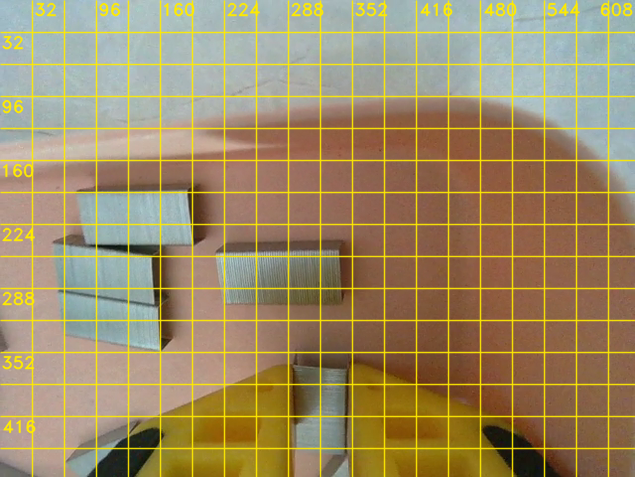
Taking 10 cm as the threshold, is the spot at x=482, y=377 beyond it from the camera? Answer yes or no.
No.
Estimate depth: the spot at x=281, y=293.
Approximately 8.3 cm.
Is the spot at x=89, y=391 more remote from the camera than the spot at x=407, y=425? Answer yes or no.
Yes.
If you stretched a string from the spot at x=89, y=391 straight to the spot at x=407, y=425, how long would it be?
It's about 9.0 cm.
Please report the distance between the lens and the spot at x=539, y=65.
Approximately 6.7 cm.
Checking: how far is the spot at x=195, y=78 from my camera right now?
7.8 cm, roughly.
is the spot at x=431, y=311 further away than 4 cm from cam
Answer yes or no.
Yes.
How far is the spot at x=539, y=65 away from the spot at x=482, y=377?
Somewhere around 6.1 cm.
